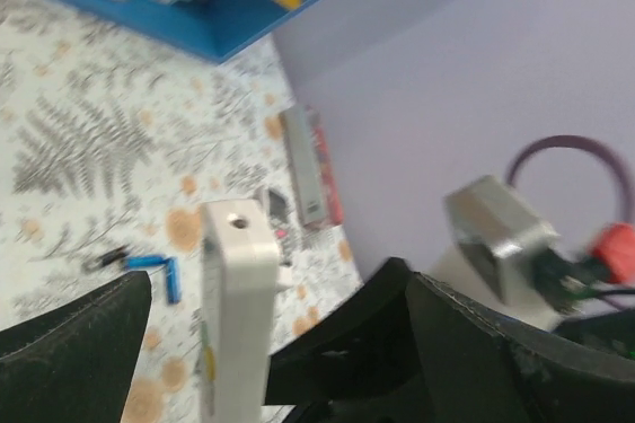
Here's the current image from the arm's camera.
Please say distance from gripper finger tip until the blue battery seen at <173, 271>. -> Roughly 11.2 in.
